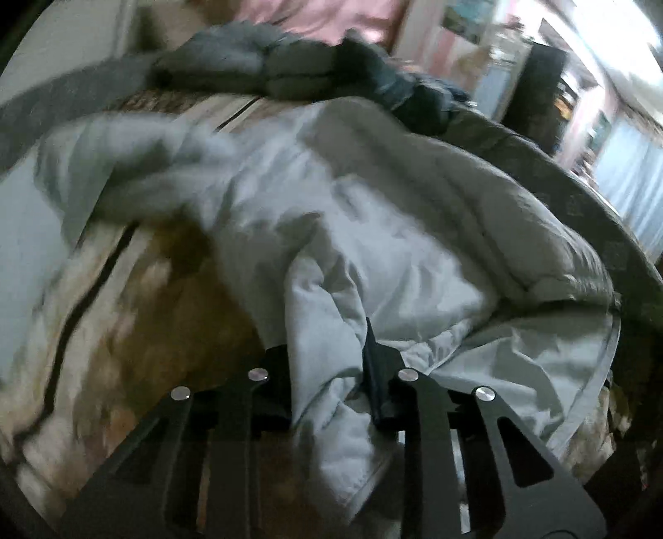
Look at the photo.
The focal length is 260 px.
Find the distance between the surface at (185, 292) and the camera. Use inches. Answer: 7.7 inches
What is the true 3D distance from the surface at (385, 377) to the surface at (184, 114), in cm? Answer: 81.5 centimeters
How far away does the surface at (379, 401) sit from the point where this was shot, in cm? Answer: 7.1 centimeters
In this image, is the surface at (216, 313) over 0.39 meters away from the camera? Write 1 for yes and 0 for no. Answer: 0
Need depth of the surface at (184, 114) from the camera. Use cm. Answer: 56.3 centimeters
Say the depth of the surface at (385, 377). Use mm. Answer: 80 millimeters
